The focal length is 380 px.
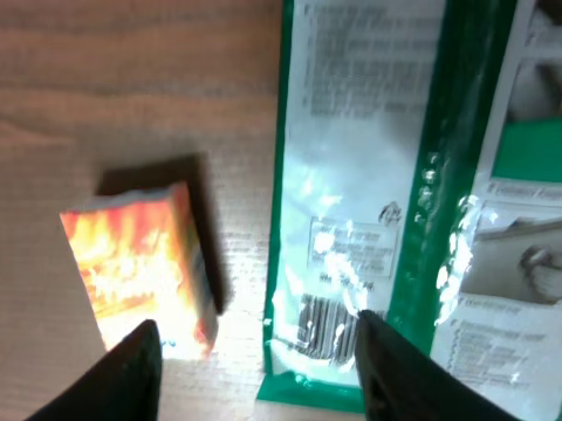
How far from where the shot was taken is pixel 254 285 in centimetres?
18.3

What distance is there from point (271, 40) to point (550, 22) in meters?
0.09

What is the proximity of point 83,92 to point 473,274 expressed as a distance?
17.7 cm

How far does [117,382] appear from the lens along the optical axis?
6.6 centimetres

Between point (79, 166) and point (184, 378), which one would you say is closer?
point (79, 166)

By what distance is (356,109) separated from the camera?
139mm

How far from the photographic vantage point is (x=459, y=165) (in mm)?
137

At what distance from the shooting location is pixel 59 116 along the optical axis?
16.3cm

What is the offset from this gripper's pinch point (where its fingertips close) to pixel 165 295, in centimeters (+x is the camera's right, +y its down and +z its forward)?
(-3.9, 0.1, 5.9)

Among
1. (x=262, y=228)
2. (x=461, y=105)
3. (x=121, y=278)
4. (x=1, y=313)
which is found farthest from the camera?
(x=1, y=313)

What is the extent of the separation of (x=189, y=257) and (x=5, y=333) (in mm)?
143

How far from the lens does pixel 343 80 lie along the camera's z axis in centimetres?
13.7

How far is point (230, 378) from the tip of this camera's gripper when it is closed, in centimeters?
12.2

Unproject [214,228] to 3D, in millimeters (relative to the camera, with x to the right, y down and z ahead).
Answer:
(-31, 8, 175)

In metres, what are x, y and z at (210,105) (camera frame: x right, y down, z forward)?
(-0.030, -0.044, 0.157)

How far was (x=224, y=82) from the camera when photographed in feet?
0.50

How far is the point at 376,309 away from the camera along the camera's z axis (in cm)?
16.4

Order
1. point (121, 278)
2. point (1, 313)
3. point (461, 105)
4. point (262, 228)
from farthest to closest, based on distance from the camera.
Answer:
point (1, 313), point (262, 228), point (121, 278), point (461, 105)

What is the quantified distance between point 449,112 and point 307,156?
0.05 m

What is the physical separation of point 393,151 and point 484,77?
3.5 centimetres

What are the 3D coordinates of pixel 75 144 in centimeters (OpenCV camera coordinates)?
(-9.5, -3.1, 16.7)

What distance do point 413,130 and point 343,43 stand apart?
39mm

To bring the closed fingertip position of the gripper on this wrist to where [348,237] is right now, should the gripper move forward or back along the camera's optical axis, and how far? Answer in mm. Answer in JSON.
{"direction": "forward", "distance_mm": 62}

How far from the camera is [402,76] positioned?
0.13 meters

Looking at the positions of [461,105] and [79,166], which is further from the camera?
[79,166]

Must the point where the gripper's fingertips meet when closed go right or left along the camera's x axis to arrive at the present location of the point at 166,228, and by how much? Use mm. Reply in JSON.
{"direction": "left", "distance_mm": 36}

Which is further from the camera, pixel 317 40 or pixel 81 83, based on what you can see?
pixel 81 83
